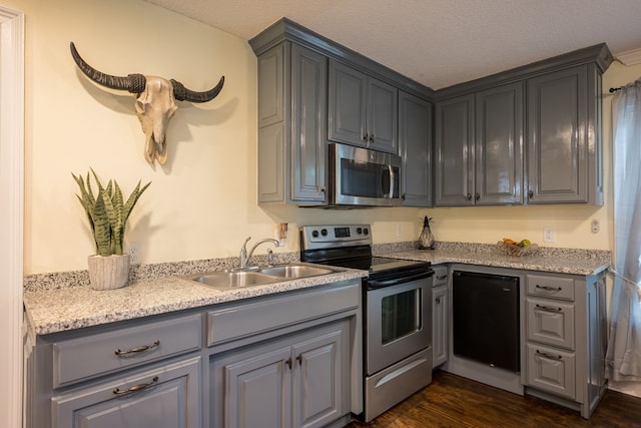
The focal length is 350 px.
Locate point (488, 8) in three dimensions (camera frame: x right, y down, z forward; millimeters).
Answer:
(925, -1132, 1944)

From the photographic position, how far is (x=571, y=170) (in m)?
2.52

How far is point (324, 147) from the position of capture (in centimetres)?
229

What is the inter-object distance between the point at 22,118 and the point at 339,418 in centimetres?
216

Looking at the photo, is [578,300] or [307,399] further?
[578,300]

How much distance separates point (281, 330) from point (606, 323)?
2449 millimetres

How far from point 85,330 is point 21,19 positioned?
1362 millimetres

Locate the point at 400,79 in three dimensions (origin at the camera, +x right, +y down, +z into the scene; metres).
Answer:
(0.65, -1.09, 2.87)

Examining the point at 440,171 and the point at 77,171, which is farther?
the point at 440,171

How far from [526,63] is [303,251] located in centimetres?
218

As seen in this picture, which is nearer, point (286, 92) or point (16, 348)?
point (16, 348)

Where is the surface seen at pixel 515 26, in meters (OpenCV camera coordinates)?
(1.18, -1.13, 2.13)

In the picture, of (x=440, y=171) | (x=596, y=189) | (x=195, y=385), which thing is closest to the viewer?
(x=195, y=385)

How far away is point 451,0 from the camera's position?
73.4 inches

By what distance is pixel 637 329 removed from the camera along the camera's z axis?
93.7 inches

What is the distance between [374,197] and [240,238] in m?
0.99

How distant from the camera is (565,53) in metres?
2.48

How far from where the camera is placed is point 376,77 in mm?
2664

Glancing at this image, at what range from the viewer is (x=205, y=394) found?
4.79ft

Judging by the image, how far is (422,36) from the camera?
2.24 m

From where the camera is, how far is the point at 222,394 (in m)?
1.53

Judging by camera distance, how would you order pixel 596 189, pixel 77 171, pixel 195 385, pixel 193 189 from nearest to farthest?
1. pixel 195 385
2. pixel 77 171
3. pixel 193 189
4. pixel 596 189

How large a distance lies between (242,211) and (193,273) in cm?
48
